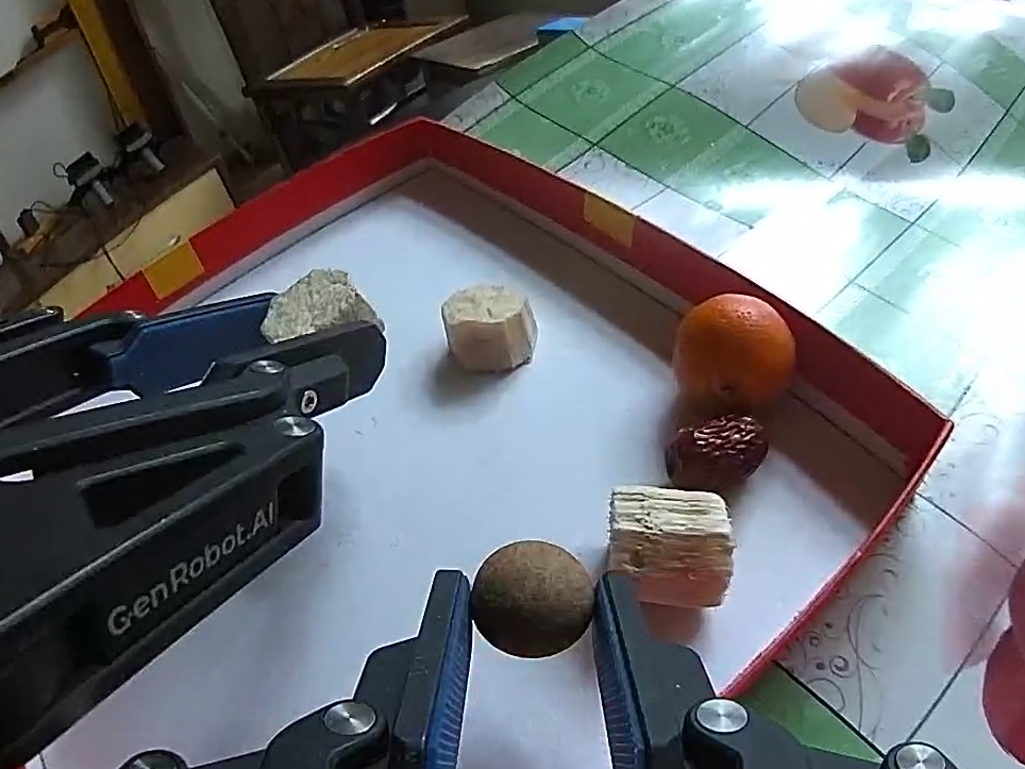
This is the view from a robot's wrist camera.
Is the beige crumbly fruit chunk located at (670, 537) narrower than 1 cm or not? Write 1 for yes and 0 for no. Answer: 0
Toward the orange located at (735, 350), does the beige crumbly fruit chunk need to move up or down in the image? Answer: Up.
To be horizontally centred in the wrist-camera photo, does the beige crumbly fruit chunk need to move right or left? Answer: Left.
